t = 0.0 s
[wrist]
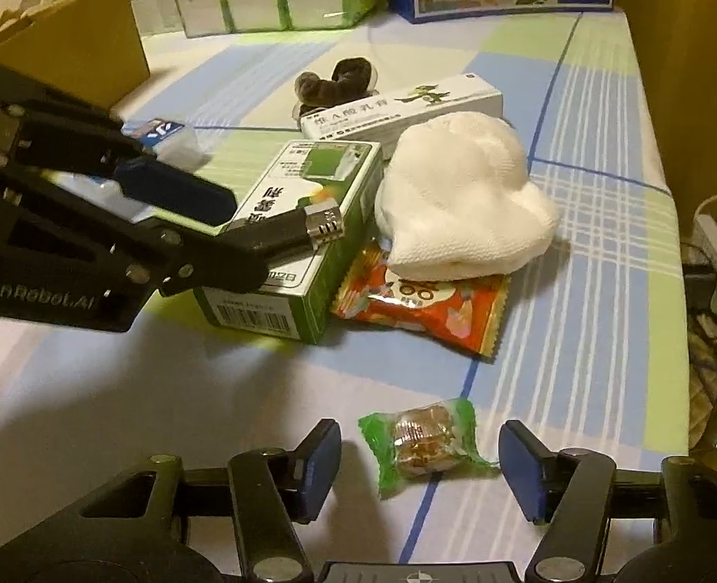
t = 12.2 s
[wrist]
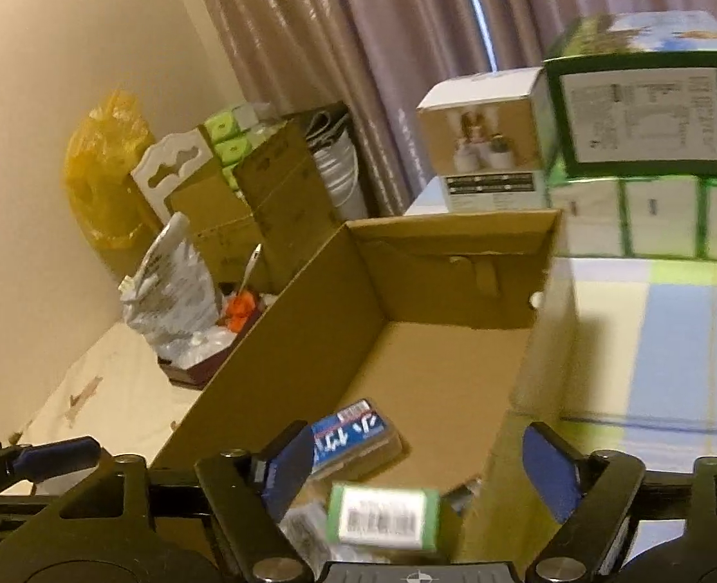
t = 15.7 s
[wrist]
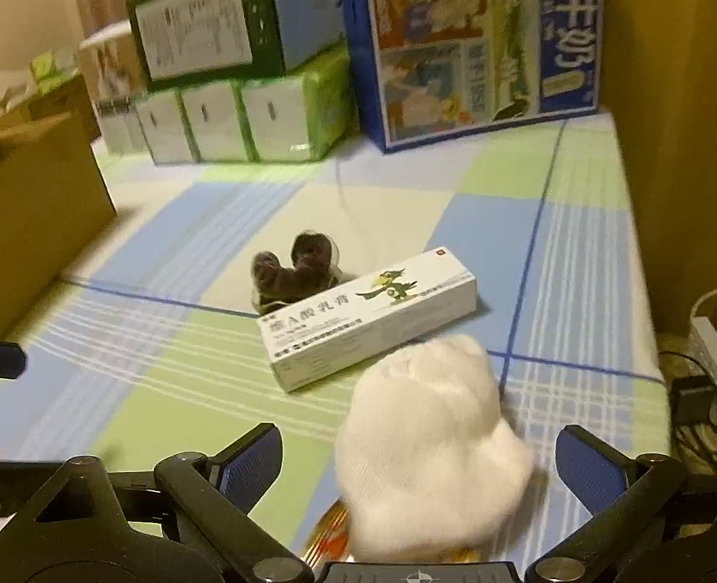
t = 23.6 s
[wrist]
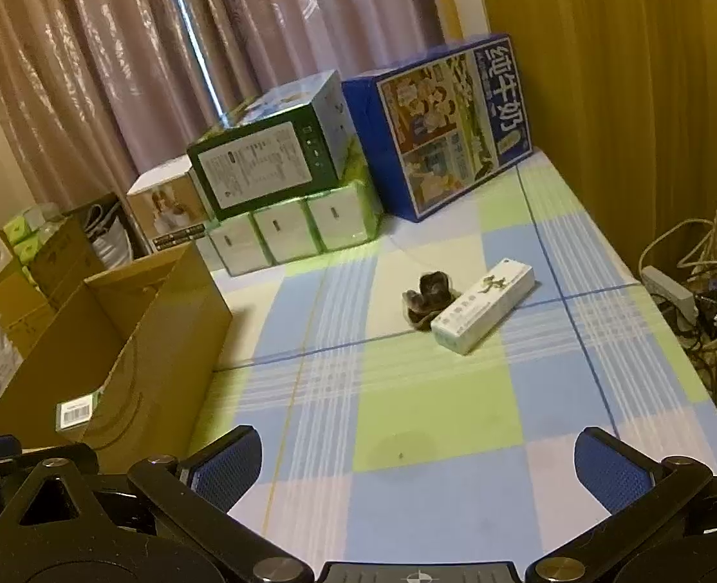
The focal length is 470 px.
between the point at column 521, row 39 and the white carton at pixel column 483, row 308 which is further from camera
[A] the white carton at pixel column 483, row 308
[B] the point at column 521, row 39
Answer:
B
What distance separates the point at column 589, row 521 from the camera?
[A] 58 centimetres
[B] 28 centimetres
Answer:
B
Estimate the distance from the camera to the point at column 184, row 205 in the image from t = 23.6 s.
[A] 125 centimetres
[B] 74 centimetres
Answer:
B
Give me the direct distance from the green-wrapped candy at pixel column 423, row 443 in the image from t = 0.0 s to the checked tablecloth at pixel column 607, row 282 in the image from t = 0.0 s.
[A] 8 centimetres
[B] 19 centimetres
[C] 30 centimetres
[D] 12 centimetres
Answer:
D
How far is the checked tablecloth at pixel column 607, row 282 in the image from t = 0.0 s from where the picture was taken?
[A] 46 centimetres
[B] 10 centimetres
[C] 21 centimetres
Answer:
C
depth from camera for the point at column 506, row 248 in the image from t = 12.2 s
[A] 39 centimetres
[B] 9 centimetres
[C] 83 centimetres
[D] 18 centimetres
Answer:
A
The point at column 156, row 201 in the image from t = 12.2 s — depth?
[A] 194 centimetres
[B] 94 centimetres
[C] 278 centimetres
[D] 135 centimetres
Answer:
D
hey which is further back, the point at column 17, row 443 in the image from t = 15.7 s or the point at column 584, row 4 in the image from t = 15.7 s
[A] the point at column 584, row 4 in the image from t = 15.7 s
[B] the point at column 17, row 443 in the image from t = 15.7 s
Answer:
A
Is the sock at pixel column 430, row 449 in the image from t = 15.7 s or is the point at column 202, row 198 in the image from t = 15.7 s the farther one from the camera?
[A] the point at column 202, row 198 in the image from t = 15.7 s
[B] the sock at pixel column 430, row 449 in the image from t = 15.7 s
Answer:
A
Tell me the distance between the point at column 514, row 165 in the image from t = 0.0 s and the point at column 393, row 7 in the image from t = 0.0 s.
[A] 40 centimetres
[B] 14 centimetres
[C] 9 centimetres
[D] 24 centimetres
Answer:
A
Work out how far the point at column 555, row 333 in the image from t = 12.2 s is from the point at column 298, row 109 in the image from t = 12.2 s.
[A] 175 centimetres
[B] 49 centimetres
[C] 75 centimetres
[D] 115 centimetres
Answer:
A
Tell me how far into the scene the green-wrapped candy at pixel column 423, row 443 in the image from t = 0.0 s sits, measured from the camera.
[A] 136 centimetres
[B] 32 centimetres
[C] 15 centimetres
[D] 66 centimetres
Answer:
C
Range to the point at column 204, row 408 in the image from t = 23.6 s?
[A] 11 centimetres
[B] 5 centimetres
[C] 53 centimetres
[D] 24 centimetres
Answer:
C
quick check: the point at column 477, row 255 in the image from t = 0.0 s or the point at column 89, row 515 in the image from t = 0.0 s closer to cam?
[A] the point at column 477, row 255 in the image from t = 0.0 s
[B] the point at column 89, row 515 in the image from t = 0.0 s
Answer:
B
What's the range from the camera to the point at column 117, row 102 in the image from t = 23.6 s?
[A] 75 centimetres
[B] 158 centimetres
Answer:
B
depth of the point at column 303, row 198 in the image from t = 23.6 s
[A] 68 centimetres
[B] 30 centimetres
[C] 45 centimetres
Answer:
A
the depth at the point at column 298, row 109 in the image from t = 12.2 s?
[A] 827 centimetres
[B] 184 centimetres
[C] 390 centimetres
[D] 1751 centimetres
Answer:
B
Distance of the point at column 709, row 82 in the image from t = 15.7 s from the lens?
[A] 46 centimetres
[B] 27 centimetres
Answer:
A
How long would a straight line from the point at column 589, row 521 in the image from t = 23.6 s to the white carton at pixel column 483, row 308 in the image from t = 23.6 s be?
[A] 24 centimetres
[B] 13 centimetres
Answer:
A
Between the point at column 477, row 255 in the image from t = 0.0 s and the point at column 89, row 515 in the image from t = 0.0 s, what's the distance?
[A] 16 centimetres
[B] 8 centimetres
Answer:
A
